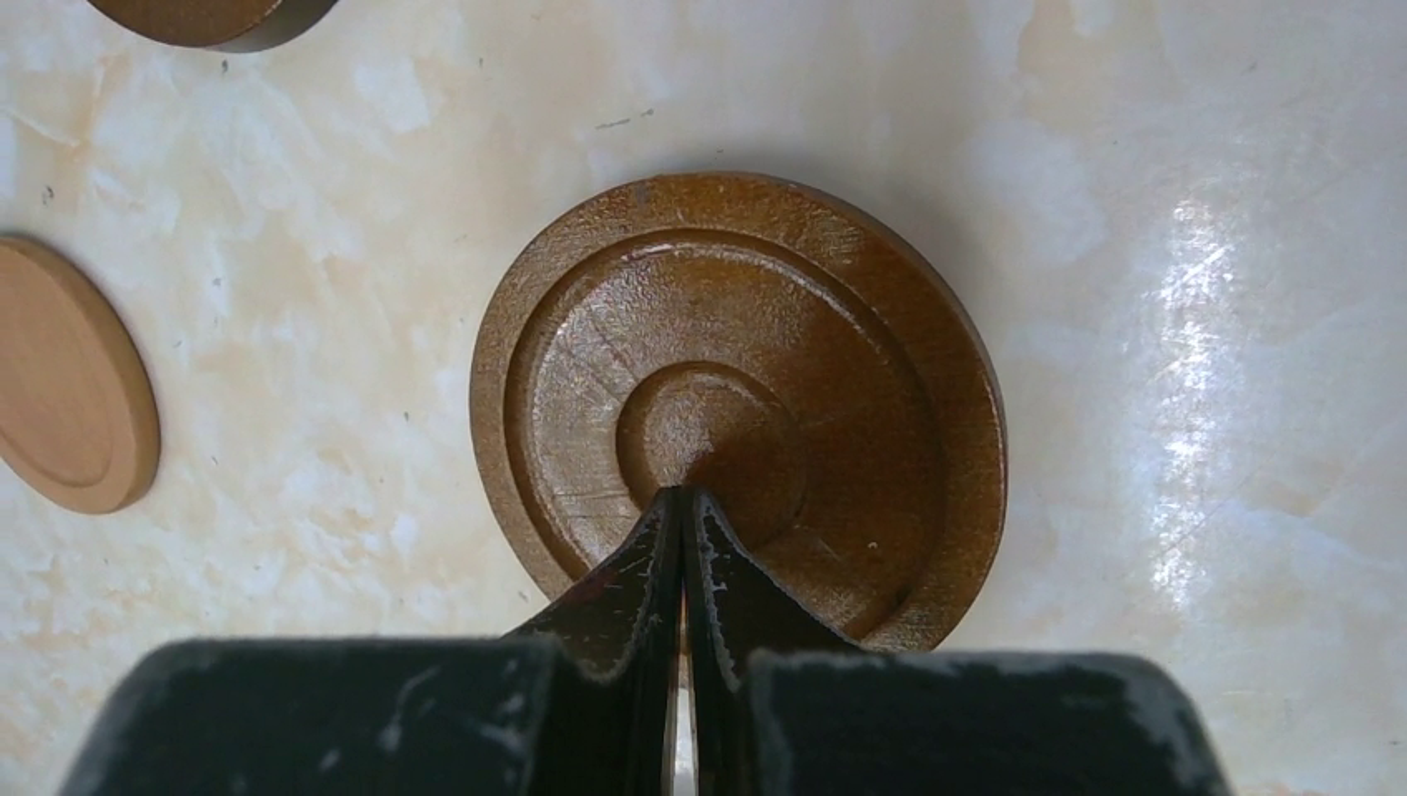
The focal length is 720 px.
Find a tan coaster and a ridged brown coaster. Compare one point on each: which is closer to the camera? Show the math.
Tan coaster: at (80, 438), depth ≈ 22.5 cm
Ridged brown coaster: at (730, 349), depth ≈ 13.1 cm
Compare the depths: 13.1 < 22.5
Closer: ridged brown coaster
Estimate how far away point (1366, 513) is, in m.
0.11
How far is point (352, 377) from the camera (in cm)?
18.1
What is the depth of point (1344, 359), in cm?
10.6
